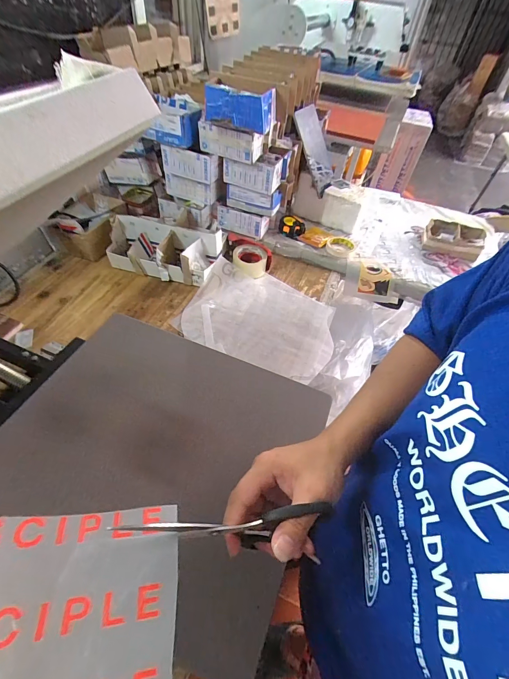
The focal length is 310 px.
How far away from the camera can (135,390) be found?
51.9cm

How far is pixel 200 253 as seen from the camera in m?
0.894

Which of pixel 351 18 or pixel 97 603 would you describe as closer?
pixel 97 603

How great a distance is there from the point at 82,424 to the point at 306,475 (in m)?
0.369

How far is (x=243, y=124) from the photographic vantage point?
0.709 meters

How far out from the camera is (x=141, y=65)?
0.934 meters

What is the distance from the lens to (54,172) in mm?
227

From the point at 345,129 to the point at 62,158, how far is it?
1.976m

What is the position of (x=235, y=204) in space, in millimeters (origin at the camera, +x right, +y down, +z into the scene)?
(-60, -429, 980)

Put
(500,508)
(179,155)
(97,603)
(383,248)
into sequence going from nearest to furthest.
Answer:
(500,508)
(97,603)
(179,155)
(383,248)

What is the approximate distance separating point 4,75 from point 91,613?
1148 millimetres

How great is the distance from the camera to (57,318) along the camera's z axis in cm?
78.4

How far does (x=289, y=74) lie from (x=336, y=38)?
1.087m

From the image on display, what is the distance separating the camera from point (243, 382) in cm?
54.4

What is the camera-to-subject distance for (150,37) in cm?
87.3

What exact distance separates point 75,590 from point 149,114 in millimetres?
398

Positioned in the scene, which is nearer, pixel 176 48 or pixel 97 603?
pixel 97 603

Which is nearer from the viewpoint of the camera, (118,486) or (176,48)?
(118,486)

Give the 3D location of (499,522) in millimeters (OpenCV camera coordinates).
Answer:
(139, 104, 175)

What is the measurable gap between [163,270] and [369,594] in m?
0.815

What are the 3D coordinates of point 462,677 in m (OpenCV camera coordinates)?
(0.114, 0.185, 0.169)

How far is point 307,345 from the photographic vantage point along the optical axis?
77.5 centimetres

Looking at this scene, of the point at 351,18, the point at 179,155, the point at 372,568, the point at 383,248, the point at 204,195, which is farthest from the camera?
the point at 351,18
